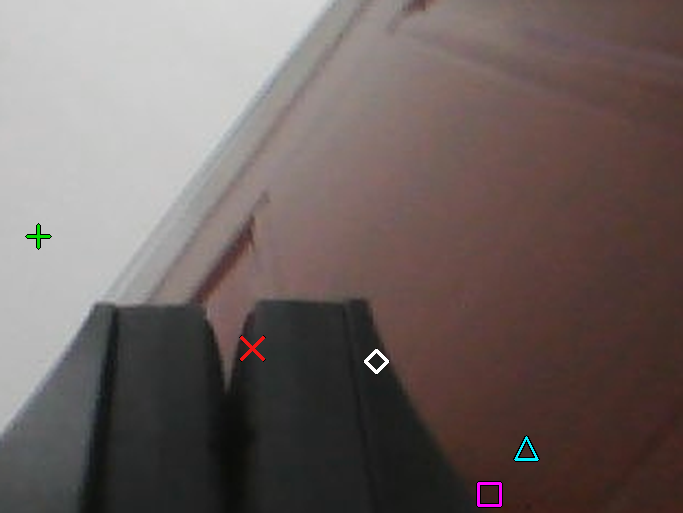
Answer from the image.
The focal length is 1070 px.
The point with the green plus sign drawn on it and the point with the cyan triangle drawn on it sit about 195cm from each other.
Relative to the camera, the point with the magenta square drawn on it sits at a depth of 26cm.
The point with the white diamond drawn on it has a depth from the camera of 10cm.
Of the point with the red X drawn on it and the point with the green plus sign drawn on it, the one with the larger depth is the point with the green plus sign drawn on it.
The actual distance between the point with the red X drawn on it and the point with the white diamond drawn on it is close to 1cm.
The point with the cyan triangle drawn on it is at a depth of 26cm.
